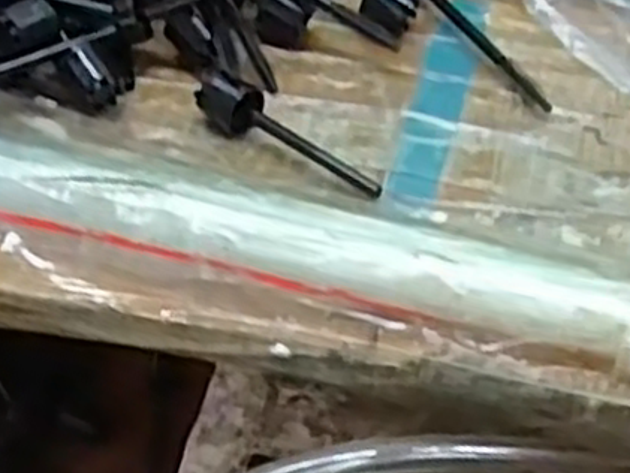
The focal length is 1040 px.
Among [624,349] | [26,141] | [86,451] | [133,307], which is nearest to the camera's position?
[624,349]

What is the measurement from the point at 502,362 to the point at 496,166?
7.6 cm

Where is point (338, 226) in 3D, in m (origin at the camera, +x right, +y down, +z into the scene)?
(0.006, -0.002, 0.250)

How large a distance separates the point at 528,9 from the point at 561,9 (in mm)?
12

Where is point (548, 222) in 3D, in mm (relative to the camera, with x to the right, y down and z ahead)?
(62, -4, 274)

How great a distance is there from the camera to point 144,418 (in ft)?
1.271

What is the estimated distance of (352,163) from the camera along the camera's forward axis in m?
0.294

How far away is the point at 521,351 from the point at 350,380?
4.0 centimetres

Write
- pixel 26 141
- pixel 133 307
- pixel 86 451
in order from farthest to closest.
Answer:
pixel 86 451 > pixel 26 141 > pixel 133 307

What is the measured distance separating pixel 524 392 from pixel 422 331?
0.089 feet

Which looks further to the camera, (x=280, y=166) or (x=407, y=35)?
(x=407, y=35)

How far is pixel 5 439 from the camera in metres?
0.376

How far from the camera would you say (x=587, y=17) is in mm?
345

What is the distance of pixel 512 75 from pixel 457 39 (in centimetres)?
2.4

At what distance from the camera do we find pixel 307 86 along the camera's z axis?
12.62 inches

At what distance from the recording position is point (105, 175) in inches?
10.33

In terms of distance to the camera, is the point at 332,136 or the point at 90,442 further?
the point at 90,442

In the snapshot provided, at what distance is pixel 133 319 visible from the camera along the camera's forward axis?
10.06 inches

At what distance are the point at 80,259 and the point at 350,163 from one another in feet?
0.267

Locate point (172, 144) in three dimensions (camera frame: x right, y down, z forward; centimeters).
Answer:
(-4.1, -2.6, 29.9)

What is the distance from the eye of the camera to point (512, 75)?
0.325 metres

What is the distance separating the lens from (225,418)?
33.7 centimetres

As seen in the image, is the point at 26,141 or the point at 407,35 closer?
the point at 26,141
